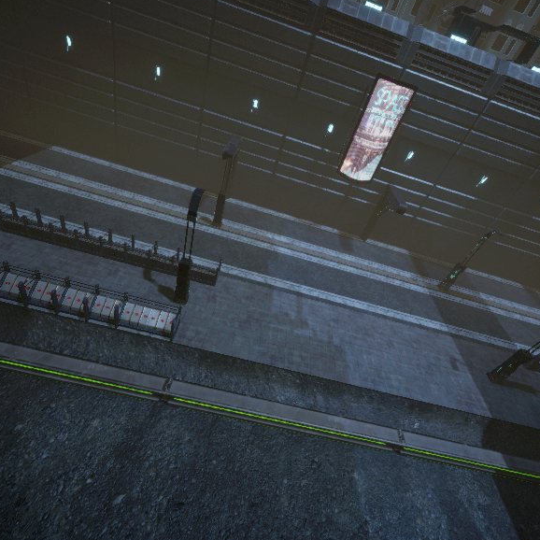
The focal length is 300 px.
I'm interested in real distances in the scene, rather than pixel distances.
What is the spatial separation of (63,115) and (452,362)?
3047cm

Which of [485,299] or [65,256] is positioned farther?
[485,299]

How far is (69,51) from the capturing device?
1946cm

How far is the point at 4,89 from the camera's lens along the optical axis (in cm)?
2111

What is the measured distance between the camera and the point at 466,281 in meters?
24.5

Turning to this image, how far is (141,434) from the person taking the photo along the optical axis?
1108 cm

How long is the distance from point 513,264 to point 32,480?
34.0 metres

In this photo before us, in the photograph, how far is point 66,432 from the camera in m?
10.6

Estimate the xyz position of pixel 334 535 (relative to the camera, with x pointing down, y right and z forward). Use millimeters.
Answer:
(8969, 2216, 10282)

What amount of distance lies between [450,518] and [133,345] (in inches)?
565

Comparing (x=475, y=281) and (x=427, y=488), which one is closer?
(x=427, y=488)

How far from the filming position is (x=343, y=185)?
22894 mm

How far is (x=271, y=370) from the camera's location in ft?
44.2

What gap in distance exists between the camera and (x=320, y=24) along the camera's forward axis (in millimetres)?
17408

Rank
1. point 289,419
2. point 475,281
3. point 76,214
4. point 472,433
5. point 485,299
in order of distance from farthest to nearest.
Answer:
1. point 475,281
2. point 485,299
3. point 76,214
4. point 472,433
5. point 289,419

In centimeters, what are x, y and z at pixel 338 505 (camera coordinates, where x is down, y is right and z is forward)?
(851, 250, 1097)

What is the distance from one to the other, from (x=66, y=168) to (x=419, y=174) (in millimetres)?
25523

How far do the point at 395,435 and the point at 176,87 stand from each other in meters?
23.8

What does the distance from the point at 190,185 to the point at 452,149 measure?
19.8 meters

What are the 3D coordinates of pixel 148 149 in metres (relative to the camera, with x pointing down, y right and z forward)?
(-9.25, -9.26, 22.84)

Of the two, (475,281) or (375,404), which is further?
(475,281)

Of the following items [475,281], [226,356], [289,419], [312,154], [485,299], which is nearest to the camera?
[289,419]

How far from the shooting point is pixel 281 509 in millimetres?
10459
